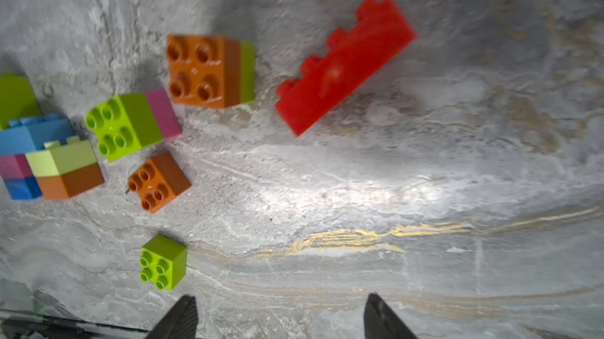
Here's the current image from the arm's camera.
<question>Relative to the fingertips, is the long blue brick located at (29, 132) or the lime green studded plastic brick located at (120, 120) nearer? Reply in plain English.</question>
<answer>Relative to the fingertips, the closer of the long blue brick located at (29, 132) and the lime green studded plastic brick located at (120, 120) is the lime green studded plastic brick.</answer>
<question>Still short of the red lego brick located at (361, 49) after the jaws advance 11 cm straight ahead? (Y/N)</question>
<answer>N</answer>
<question>need to line up on the red lego brick located at (361, 49), how much each way
Reply in plain English.</question>
<answer>You point straight at the red lego brick located at (361, 49) after moving 3 cm right and 8 cm up.</answer>
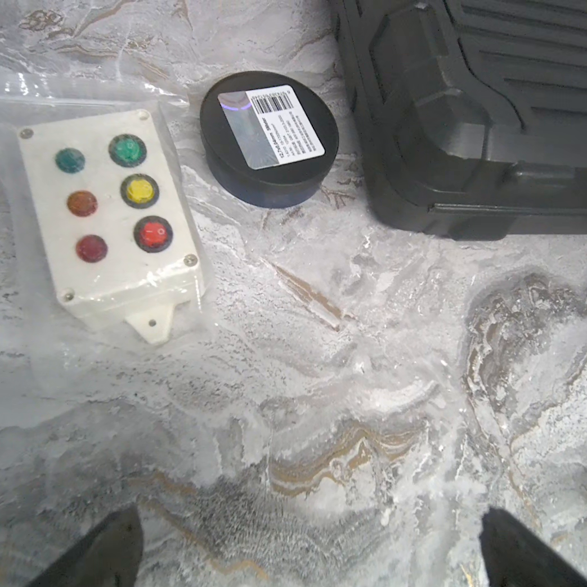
<question>Still short of the black round labelled tin located at (279, 186) after the jaws advance 30 cm straight ahead? (Y/N)</question>
<answer>N</answer>
<question>need to line up on the black round labelled tin located at (279, 186), how much each way
Reply in plain English.</question>
<answer>You point straight at the black round labelled tin located at (279, 186) after moving 2 cm left and 5 cm up.</answer>
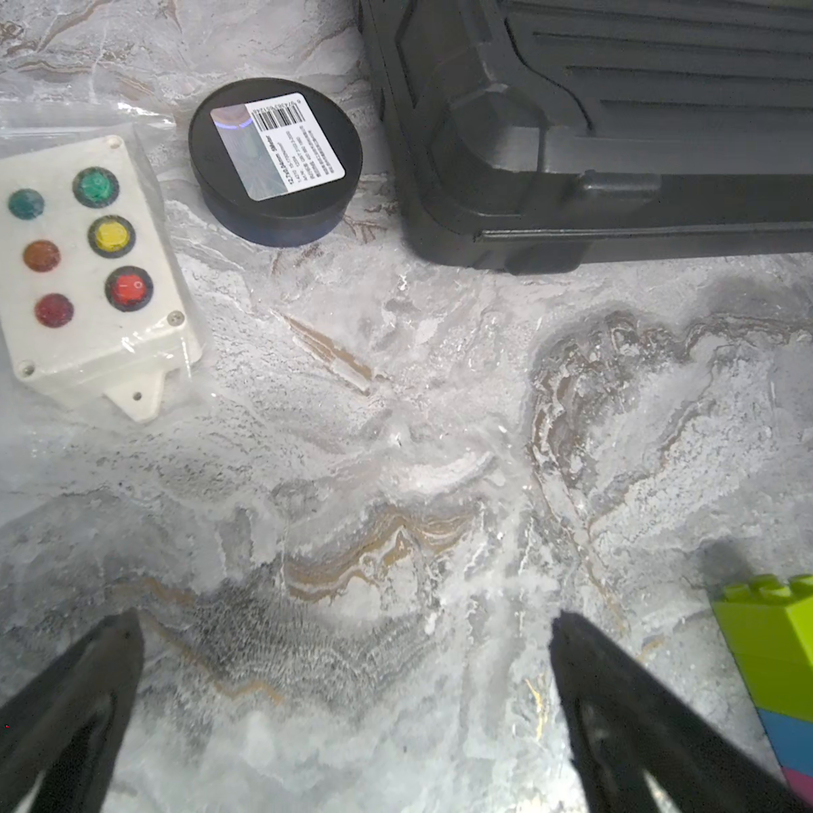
<question>Still short of the black round puck located at (276, 154) after the jaws advance 10 cm straight ahead? (Y/N)</question>
<answer>Y</answer>
<question>need to line up on the black round puck located at (276, 154), how much each way
Reply in plain English.</question>
<answer>You point straight at the black round puck located at (276, 154) after moving 3 cm left and 8 cm up.</answer>
